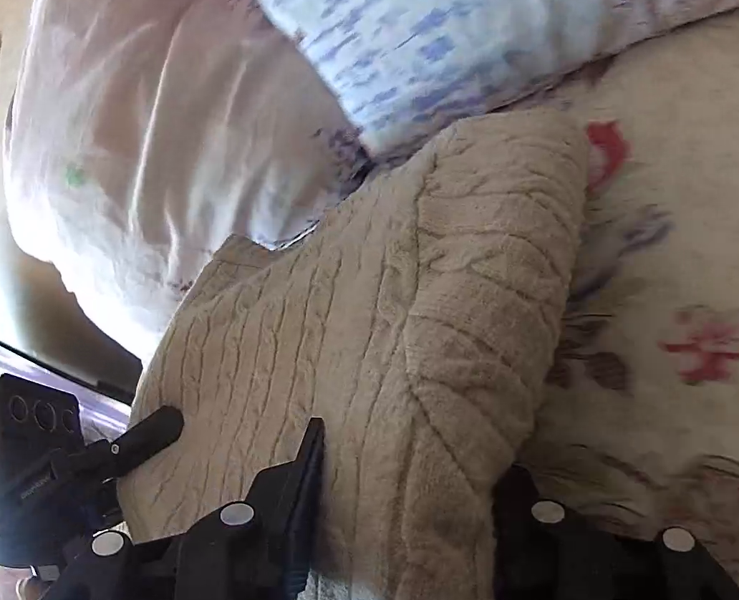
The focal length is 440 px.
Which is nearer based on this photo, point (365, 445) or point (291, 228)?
point (365, 445)

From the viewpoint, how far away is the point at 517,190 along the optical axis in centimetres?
11.8

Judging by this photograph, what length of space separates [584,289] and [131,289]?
1.312ft

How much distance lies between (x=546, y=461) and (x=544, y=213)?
7.3 centimetres

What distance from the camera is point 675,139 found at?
0.405ft

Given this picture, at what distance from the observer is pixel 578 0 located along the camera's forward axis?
12.8cm

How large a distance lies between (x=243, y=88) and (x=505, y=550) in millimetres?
284

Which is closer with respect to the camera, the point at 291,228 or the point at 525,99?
the point at 525,99

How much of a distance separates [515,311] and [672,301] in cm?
5.3

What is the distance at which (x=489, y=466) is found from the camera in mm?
92

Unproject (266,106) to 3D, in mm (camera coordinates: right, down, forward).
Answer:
(-68, -126, 263)

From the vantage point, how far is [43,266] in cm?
76.1

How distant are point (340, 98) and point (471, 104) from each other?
80 millimetres

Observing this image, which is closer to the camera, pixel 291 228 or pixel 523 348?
pixel 523 348

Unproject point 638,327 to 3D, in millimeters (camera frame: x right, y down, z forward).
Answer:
(79, 8, 113)

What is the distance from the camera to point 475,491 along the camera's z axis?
8.7 cm

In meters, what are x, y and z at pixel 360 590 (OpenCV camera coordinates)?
(-0.003, 0.063, 0.081)

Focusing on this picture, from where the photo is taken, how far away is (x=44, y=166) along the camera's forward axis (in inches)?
11.65

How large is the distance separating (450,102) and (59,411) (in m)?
0.321

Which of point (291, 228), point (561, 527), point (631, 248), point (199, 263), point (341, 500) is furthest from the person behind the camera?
point (199, 263)

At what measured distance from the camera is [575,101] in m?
0.172

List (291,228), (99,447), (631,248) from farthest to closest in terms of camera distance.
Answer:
(291,228), (99,447), (631,248)

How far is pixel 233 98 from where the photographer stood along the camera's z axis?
260mm
